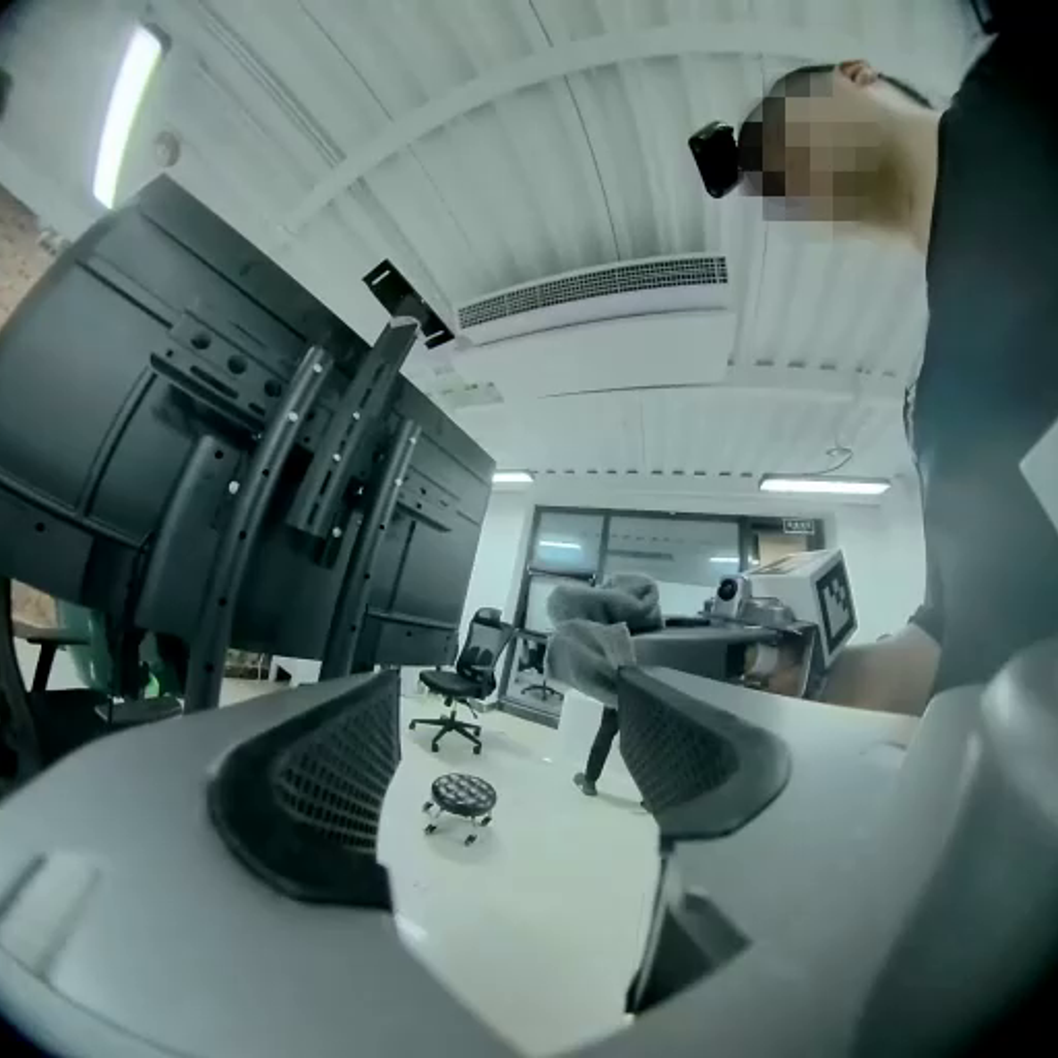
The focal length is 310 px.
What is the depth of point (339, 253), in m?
1.40
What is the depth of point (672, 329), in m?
1.33
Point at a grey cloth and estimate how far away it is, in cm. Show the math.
Location: (610, 612)
Edge pixels: (548, 600), (630, 643)
Size in pixels = √((630 - 548)² + (643 - 600)²) = 93 px
True size ≈ 4.5 cm
Distance = focal length · true size / size in pixels = 310 · 4.5 / 93 = 15.0 cm
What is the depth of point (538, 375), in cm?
190.7
